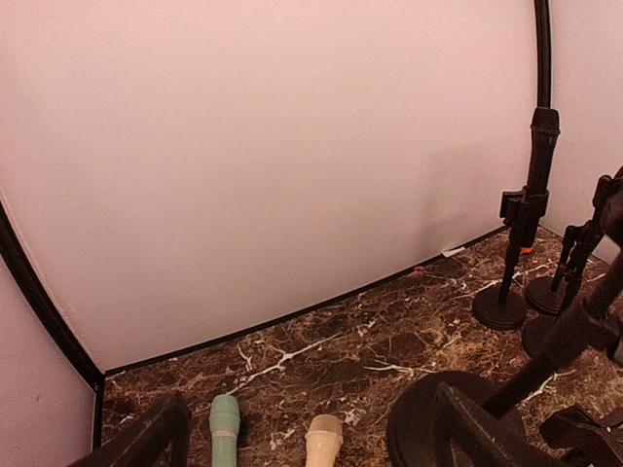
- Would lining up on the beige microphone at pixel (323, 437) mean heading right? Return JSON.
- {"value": true}
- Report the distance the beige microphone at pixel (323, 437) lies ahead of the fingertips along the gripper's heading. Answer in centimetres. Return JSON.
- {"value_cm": 16.7}
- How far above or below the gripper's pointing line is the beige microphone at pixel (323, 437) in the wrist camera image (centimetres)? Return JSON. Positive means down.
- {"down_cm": 28.9}
